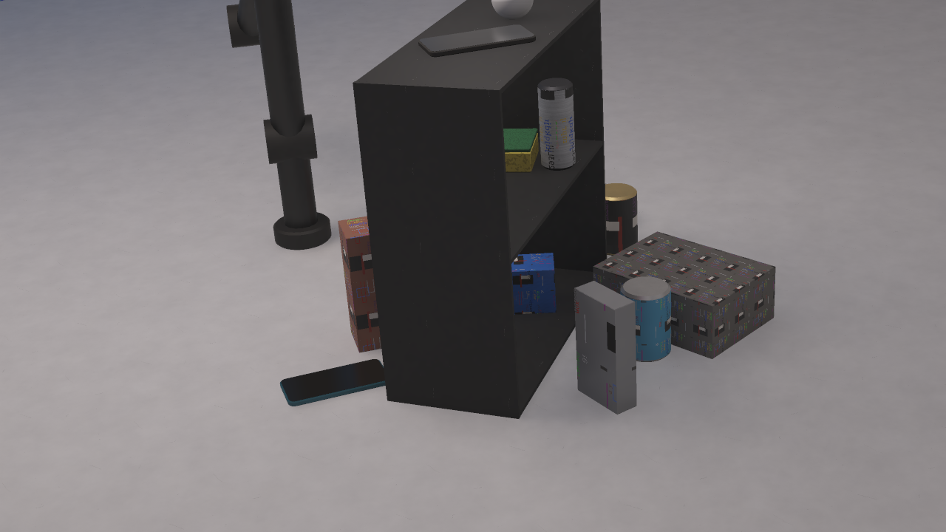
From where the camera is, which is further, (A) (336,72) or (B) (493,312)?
(A) (336,72)

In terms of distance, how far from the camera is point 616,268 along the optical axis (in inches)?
82.31

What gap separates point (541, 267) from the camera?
6.983ft

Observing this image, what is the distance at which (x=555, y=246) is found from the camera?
2.28 meters

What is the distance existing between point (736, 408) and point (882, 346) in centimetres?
28.7

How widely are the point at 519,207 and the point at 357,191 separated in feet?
2.68

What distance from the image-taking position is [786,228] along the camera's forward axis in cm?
239.8

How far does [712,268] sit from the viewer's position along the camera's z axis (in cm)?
206.8

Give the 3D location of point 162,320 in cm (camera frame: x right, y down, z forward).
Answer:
(-51.7, 9.0, 223.4)

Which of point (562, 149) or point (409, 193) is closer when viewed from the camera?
point (409, 193)

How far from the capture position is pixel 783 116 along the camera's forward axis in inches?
115.28

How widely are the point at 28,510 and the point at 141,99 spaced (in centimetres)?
177.1

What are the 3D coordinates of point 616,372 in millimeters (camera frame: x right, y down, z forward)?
(198, 147, 1845)

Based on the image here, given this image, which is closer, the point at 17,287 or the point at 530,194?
the point at 530,194

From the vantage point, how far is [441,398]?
191.4 cm

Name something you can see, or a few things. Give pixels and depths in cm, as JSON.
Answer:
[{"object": "can", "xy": [650, 316], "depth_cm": 196.4}, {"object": "phone", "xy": [476, 41], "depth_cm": 185.5}]

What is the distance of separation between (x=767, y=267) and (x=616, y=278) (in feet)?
0.76

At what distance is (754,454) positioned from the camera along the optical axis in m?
1.76
